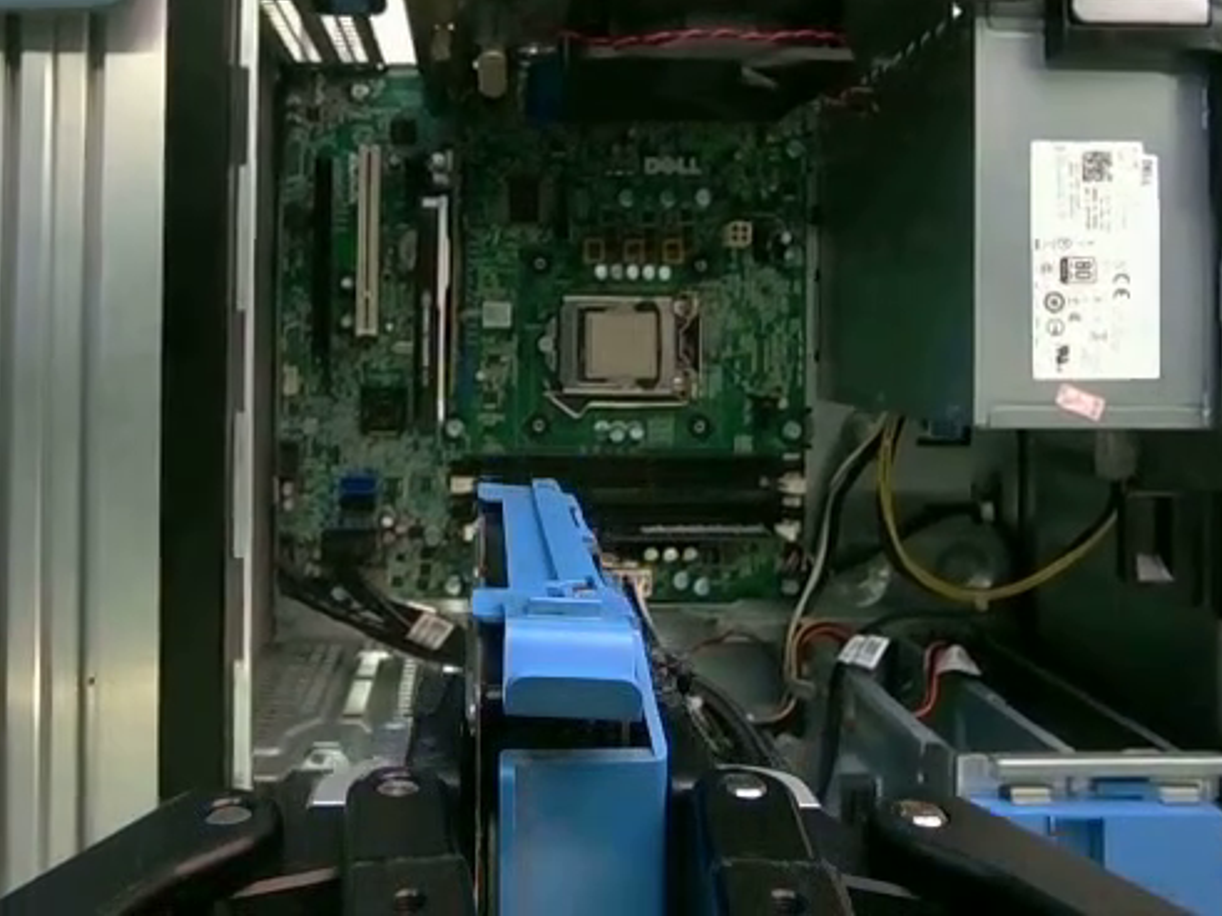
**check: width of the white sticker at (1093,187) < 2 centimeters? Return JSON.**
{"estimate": false}

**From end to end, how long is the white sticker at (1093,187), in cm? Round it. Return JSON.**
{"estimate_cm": 8}

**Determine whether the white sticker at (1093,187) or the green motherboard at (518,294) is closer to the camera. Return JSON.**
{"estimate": "white sticker"}

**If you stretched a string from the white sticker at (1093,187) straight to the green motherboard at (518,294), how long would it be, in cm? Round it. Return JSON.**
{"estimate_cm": 23}

